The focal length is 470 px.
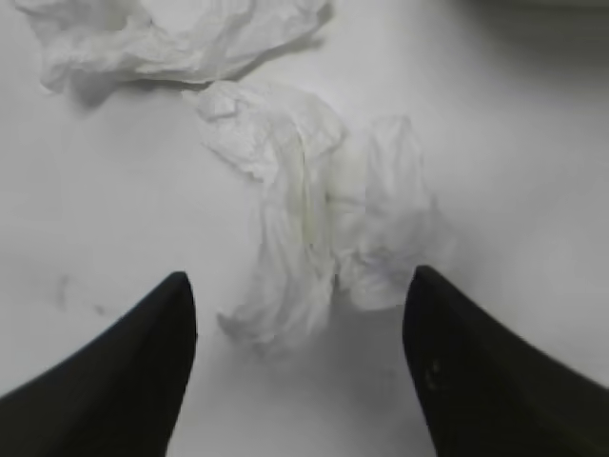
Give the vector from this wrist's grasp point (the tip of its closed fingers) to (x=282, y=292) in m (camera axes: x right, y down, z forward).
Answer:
(-0.008, 0.006, 0.060)

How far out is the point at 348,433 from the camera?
18.7 centimetres

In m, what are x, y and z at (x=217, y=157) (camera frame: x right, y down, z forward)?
(-0.036, -0.022, 0.189)

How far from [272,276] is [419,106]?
85 mm

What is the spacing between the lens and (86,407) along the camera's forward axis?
0.217 feet

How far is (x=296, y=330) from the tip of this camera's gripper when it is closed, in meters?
0.068

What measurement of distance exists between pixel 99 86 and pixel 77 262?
0.248 feet

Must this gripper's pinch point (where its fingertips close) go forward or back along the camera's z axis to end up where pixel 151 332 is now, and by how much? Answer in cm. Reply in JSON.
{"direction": "back", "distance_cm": 3.2}

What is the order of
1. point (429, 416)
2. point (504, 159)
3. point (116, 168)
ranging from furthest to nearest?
point (116, 168)
point (504, 159)
point (429, 416)

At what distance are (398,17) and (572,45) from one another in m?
0.062

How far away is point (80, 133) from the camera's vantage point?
0.199 metres

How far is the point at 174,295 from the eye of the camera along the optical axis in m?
0.103

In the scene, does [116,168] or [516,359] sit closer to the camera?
[516,359]

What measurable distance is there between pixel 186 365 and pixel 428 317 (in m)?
0.058

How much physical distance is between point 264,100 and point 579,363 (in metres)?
0.153

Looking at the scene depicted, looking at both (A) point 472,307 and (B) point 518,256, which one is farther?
(B) point 518,256

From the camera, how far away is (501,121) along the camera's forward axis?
171 mm

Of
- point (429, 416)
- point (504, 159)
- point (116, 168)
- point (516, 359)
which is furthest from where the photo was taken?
point (116, 168)

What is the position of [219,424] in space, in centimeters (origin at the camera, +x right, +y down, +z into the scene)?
(-3.7, 8.9, 19.7)

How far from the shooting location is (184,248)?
0.194 meters

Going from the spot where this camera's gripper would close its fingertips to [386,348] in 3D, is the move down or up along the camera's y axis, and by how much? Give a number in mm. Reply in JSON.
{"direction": "down", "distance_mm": 28}

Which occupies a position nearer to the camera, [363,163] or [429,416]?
[429,416]

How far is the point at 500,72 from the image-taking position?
0.558 ft

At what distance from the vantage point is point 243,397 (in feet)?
0.638

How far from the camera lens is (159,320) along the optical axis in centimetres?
9.3

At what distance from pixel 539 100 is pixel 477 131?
23 millimetres

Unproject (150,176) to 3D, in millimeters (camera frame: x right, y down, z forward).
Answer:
(-65, -14, 194)
